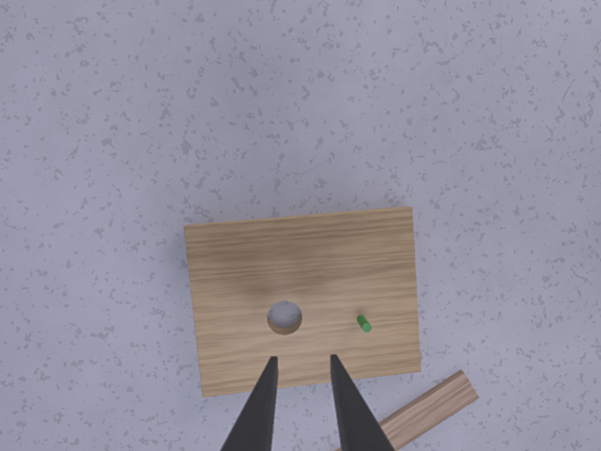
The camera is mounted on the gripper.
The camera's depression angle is 84 deg.
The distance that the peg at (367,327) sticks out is 12 mm.
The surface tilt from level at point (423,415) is 0 deg.
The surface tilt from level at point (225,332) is 0 deg.
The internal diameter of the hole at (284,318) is 19 mm.
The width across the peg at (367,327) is 5 mm.
